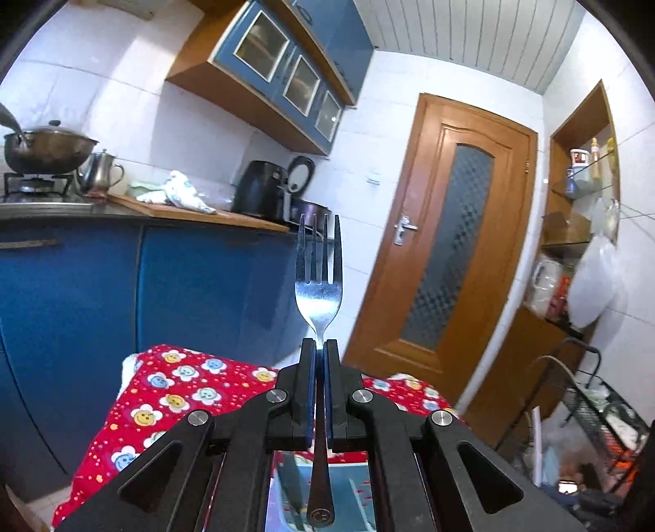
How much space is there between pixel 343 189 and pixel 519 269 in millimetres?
1230

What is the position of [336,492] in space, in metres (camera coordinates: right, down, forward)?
(0.012, 0.177, 0.156)

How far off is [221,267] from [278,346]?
0.745 metres

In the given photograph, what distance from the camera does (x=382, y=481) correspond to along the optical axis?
1.66 inches

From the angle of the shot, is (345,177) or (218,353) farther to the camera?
(345,177)

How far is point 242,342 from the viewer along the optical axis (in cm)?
101.3

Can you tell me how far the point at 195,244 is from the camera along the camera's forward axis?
0.622m

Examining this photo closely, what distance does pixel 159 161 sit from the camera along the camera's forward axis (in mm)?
829

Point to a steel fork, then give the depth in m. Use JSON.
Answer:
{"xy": [318, 282], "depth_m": 0.125}

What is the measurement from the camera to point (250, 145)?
1.272m

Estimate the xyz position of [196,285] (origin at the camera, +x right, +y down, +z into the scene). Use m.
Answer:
(-0.365, 0.013, 0.674)

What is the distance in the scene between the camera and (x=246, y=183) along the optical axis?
1133 millimetres

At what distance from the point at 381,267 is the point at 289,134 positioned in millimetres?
959

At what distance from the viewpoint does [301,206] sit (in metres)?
1.395

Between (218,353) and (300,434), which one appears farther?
(218,353)

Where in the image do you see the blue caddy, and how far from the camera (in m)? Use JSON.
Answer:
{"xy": [352, 495], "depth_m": 0.154}

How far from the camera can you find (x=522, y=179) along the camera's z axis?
1.108 m

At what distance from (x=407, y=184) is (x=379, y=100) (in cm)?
67.1

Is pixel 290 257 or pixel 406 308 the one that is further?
pixel 406 308
